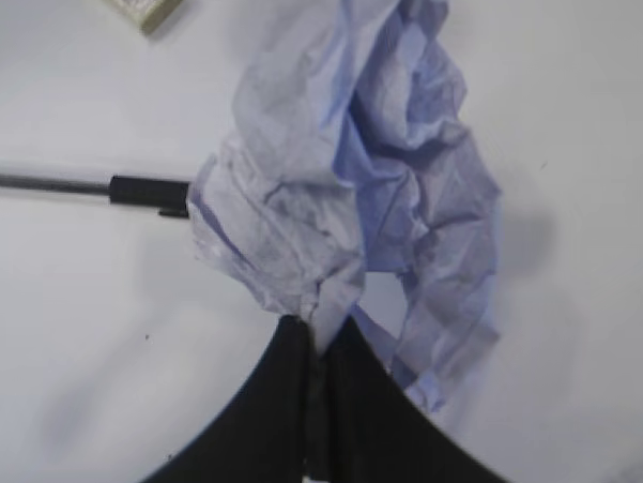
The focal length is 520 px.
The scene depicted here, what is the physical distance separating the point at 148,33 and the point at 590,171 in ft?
0.60

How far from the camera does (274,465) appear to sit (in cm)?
6.6

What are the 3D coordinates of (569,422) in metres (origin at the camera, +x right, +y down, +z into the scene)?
(0.097, 0.071, 0.211)

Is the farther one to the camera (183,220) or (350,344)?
(183,220)

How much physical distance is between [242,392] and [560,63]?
20.0 cm

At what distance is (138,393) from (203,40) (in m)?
0.13

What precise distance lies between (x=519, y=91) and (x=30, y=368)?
21.3 centimetres

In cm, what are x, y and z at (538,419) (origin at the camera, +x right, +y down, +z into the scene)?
(8.4, 6.9, 20.9)

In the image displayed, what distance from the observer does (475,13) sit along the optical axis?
0.704ft

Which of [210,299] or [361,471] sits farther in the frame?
[210,299]

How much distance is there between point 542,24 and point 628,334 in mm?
132

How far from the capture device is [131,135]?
7.64 inches

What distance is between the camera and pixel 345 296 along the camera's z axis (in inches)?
4.11

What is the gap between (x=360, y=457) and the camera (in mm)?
68

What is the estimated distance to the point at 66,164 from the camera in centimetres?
19.0

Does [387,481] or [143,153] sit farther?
[143,153]

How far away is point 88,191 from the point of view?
0.624 ft

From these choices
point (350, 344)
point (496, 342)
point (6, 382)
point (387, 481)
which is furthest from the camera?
point (496, 342)

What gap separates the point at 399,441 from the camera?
0.07m

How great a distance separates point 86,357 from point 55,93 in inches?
3.77

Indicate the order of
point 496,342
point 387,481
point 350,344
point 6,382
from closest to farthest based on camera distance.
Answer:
point 387,481, point 350,344, point 6,382, point 496,342

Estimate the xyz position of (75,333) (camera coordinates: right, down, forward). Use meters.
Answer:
(-0.087, 0.033, 0.189)

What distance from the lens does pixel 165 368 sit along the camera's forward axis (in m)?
0.19
